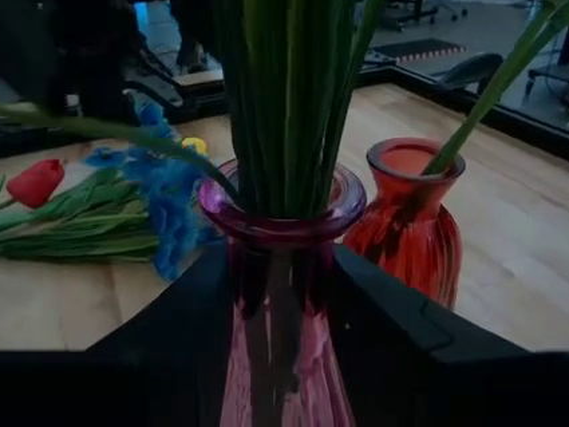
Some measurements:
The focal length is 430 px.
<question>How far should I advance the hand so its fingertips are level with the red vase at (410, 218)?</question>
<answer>Looks like 6.1 centimeters.</answer>
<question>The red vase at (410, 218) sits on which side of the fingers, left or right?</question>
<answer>Looks like right.</answer>
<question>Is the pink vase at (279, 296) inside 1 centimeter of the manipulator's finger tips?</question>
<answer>No</answer>
